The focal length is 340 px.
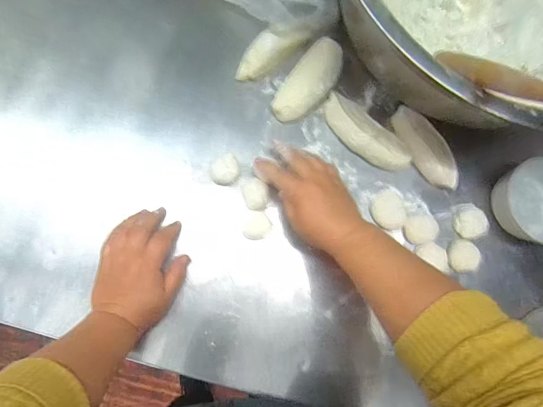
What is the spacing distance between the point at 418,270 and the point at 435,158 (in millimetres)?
202

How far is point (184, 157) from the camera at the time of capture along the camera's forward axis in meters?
0.454

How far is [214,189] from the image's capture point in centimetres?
45.5

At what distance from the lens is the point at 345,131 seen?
46.6cm

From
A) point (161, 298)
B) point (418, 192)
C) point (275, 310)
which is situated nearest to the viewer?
point (161, 298)

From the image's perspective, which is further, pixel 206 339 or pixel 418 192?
pixel 418 192

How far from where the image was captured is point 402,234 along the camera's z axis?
472 mm

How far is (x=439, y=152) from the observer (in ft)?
1.532

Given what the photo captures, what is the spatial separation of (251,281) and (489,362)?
265 mm

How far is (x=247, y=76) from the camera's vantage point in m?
0.473

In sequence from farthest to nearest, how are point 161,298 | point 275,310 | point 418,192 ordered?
point 418,192
point 275,310
point 161,298

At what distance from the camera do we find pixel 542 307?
18.24 inches

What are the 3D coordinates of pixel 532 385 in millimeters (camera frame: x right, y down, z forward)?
(176, 122, 231)

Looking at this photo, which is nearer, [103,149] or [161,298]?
[161,298]

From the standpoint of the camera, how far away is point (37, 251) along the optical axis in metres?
0.419

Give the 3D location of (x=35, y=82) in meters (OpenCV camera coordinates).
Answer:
(-0.301, -0.155, 0.438)

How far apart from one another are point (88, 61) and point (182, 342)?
38.3 centimetres

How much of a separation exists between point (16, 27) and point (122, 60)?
0.132 metres

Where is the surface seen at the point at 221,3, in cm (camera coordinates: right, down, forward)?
(-6.9, -27.7, 47.5)

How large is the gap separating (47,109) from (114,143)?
92mm

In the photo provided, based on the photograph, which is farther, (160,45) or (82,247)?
(160,45)

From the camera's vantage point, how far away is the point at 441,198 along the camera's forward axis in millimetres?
489

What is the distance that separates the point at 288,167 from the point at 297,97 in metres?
0.113
